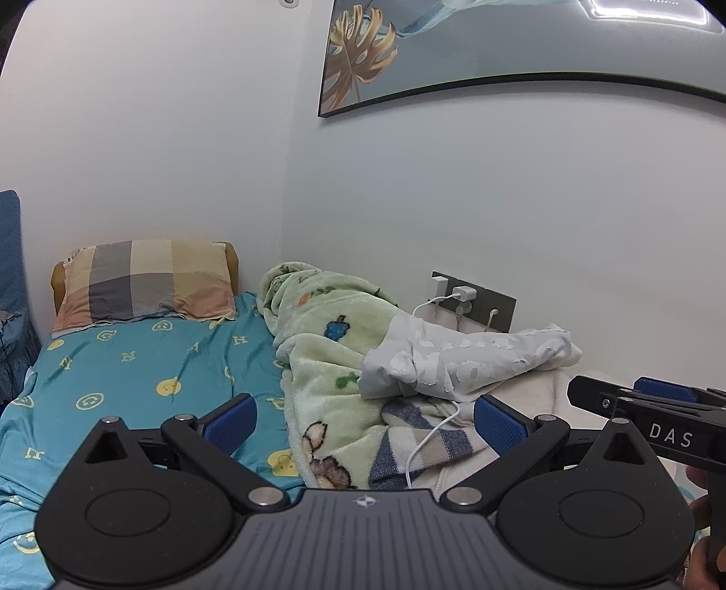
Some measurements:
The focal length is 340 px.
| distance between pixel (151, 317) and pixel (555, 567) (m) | 1.283 |
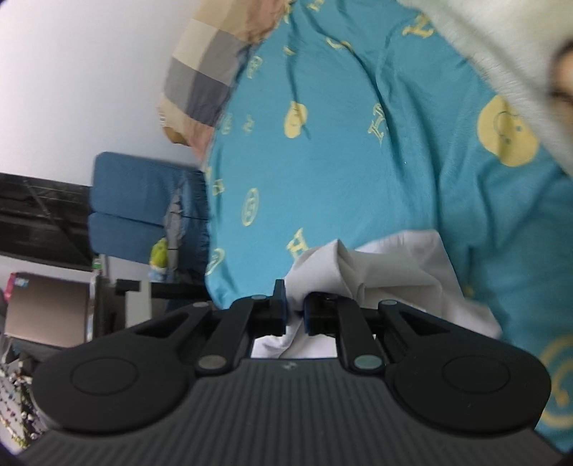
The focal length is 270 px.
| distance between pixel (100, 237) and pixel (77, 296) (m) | 0.746 |
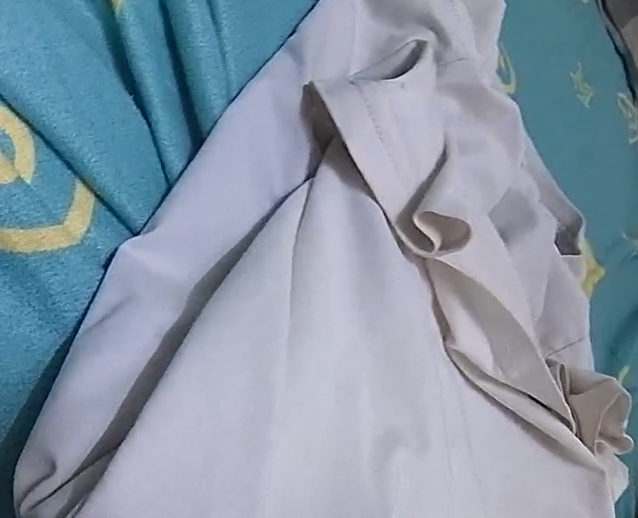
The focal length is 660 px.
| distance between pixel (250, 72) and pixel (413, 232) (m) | 0.085 |
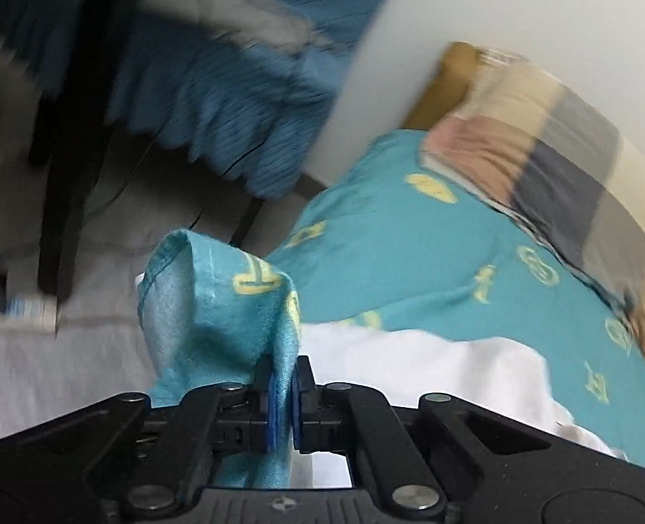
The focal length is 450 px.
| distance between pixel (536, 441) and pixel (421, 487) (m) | 0.027 |
